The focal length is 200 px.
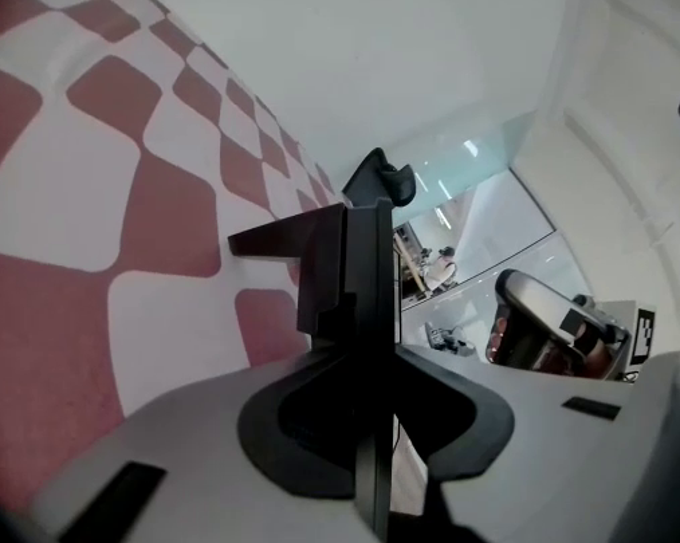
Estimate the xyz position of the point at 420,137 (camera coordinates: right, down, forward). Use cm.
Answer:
(53.1, -91.3, 112.7)

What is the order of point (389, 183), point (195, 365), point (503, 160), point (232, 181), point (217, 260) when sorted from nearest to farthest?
point (195, 365) < point (217, 260) < point (232, 181) < point (389, 183) < point (503, 160)

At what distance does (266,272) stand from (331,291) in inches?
3.56

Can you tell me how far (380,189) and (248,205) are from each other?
101.4 centimetres

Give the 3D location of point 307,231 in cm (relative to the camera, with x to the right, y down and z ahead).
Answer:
(-1.9, -2.3, 11.6)

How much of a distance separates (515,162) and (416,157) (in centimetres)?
137.9

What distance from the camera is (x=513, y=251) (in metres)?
1.660

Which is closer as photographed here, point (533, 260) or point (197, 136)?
point (197, 136)

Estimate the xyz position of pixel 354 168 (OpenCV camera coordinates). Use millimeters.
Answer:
(88, -706, 1277)

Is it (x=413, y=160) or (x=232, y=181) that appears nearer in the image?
(x=232, y=181)

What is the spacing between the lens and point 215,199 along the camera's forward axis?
0.149 m

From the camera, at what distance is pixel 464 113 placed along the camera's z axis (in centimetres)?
95.7

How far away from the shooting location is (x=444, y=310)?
6.466ft

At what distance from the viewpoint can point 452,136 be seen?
3.758 ft

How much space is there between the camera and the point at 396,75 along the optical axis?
2.321 feet

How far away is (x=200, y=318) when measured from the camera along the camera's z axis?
10.7 centimetres

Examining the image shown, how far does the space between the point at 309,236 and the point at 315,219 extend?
1.1 cm

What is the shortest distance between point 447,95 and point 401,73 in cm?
37.0

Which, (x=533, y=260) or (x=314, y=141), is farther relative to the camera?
(x=533, y=260)

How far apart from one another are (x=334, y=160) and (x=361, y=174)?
393 millimetres

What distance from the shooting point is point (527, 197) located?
1511 millimetres

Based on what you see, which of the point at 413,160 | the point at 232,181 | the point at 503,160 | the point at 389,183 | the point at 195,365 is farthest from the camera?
the point at 503,160

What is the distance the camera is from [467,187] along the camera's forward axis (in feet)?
5.979
